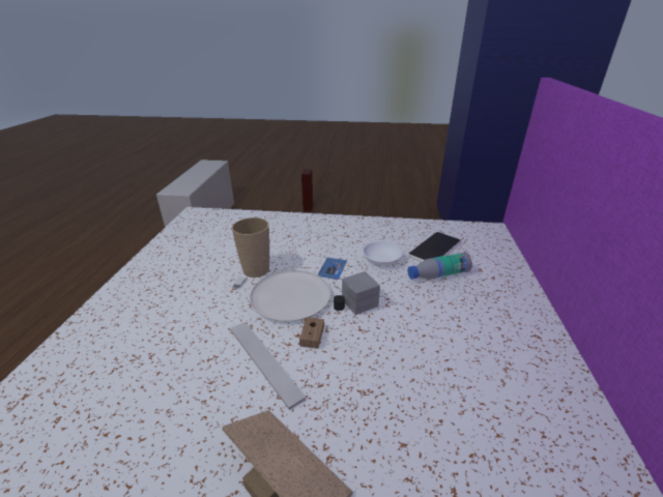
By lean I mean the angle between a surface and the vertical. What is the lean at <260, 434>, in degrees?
61

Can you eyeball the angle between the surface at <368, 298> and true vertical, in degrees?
0

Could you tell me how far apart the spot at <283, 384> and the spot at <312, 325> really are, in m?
0.141

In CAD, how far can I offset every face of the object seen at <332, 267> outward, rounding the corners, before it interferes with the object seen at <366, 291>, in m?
0.068

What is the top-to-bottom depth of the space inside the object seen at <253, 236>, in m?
0.118

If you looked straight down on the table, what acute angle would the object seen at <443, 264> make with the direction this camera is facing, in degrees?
72

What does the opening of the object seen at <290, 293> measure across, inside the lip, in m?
0.171

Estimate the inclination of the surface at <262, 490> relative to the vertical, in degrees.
89

